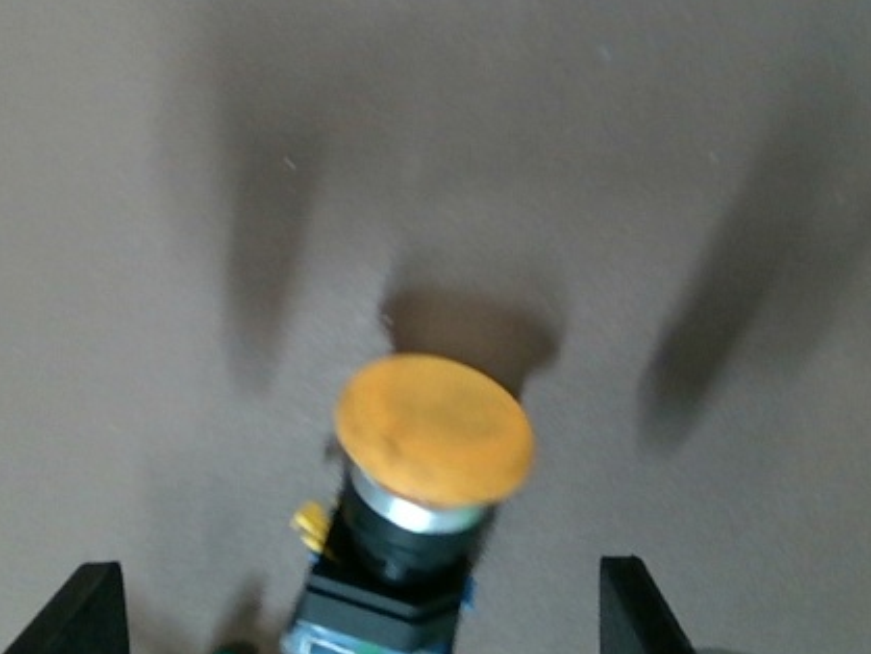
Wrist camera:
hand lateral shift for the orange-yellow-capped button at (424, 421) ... right by 1.2 cm
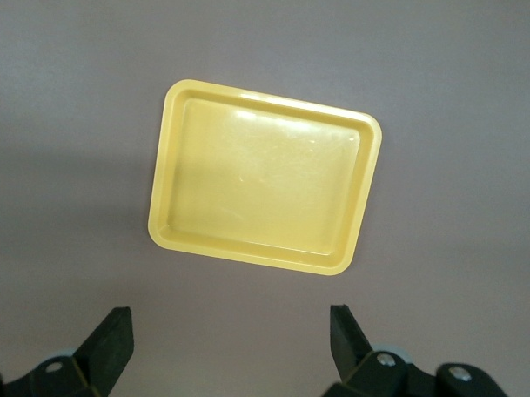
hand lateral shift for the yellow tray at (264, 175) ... right by 3.2 cm
